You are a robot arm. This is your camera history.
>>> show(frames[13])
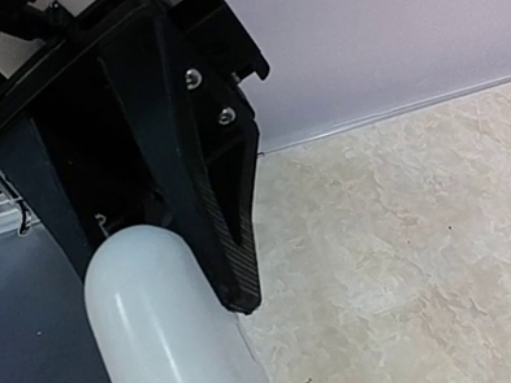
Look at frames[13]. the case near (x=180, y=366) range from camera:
7.3 centimetres
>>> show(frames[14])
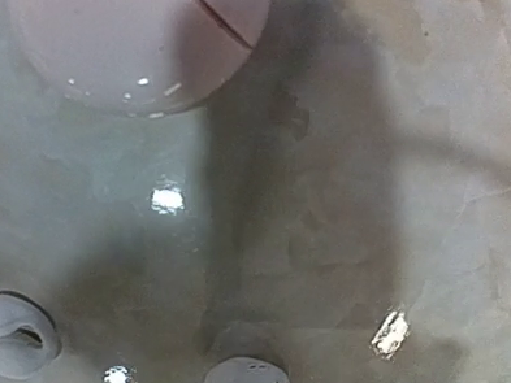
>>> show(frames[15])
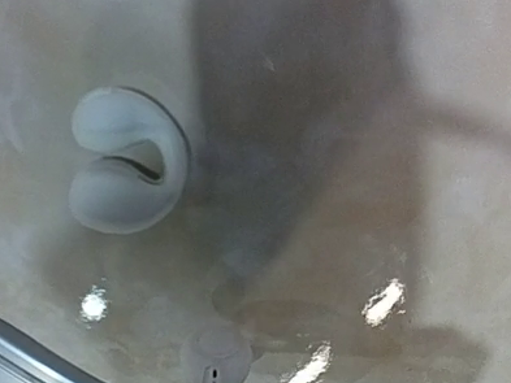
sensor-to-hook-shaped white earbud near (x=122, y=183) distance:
8.1 centimetres
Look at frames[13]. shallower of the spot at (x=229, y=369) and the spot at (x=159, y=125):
the spot at (x=229, y=369)
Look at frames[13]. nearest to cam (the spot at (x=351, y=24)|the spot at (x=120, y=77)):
the spot at (x=120, y=77)
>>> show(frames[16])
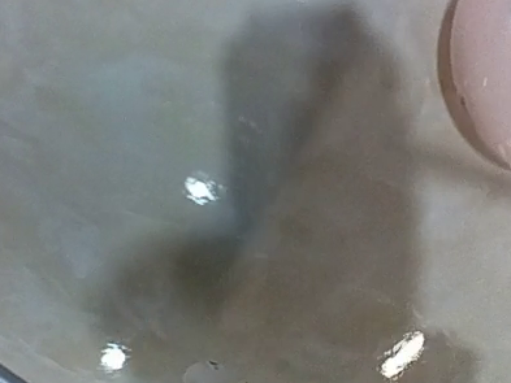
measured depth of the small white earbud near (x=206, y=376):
9.6 centimetres
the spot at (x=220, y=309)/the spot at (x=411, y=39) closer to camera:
the spot at (x=411, y=39)
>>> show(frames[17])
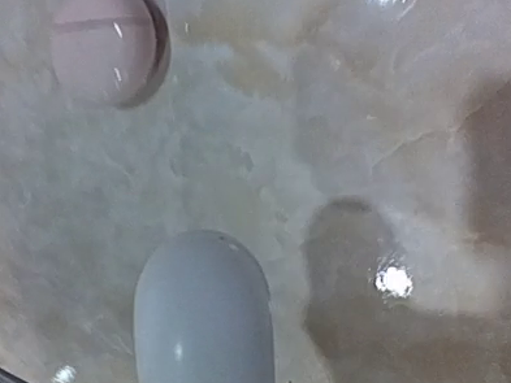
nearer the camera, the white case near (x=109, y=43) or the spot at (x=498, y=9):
the spot at (x=498, y=9)
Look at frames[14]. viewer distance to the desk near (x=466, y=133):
9.2 centimetres
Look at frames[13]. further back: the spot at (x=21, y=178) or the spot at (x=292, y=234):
the spot at (x=292, y=234)
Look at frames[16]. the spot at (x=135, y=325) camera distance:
12.8 centimetres
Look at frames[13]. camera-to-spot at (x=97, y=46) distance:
11.4 centimetres
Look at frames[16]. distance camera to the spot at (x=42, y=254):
12.4 centimetres
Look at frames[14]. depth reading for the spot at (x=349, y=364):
12.0 centimetres
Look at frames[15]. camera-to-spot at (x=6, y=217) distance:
10.2 centimetres
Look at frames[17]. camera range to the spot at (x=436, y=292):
14.2 centimetres
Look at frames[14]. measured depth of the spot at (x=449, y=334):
11.4 centimetres
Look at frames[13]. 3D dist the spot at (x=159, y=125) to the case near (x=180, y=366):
5.7 centimetres
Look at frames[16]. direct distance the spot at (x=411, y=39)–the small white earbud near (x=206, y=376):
8.7 centimetres
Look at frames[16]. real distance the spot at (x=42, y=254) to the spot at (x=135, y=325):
3.6 centimetres
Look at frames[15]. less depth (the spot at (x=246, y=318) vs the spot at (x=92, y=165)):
the spot at (x=92, y=165)
